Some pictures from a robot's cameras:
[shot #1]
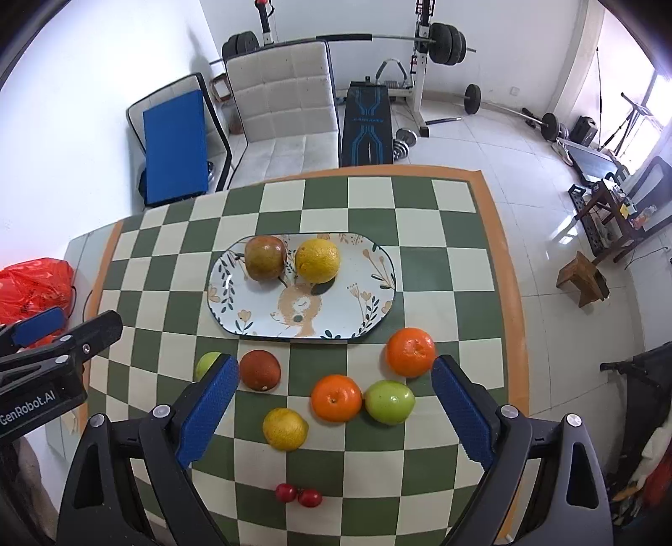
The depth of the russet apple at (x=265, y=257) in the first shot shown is thirteen inches.
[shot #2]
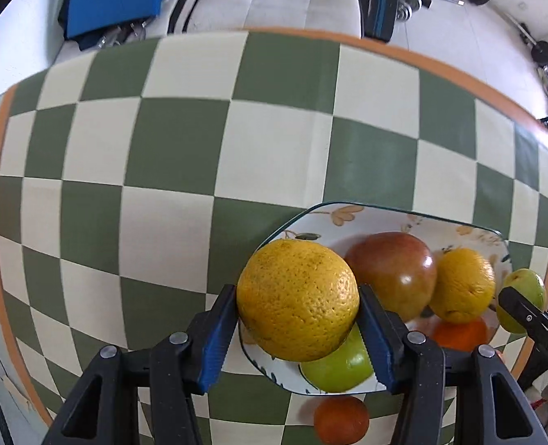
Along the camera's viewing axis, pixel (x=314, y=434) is eight inches out.
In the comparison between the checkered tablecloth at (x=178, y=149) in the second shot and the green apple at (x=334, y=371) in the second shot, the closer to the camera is the green apple.
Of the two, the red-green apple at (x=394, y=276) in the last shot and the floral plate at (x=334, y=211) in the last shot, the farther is the floral plate.
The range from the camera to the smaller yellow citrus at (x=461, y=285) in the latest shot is five inches.
